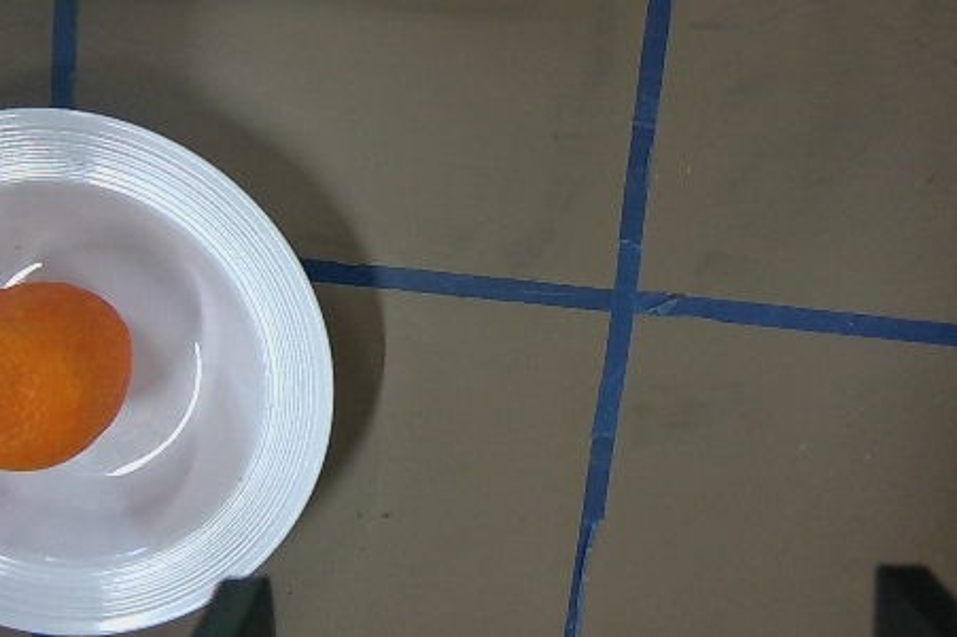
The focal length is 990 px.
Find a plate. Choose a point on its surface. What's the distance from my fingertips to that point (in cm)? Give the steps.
Where the fingertips would meet: pixel (567, 593), depth ≈ 16.0 cm
Plate: pixel (111, 540), depth ≈ 42.9 cm
Forward = object depth - fingertip depth = 42.9 - 16.0 = 26.9 cm
Right of the fingertips ≈ -17.8 cm
Down from the fingertips ≈ 7.4 cm
Total distance = √(forward² + right² + down²) = √(26.9² + (-17.8)² + 7.4²) = 33.1 cm
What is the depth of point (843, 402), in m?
0.437
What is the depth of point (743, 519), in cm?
44.6
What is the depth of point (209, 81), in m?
0.412
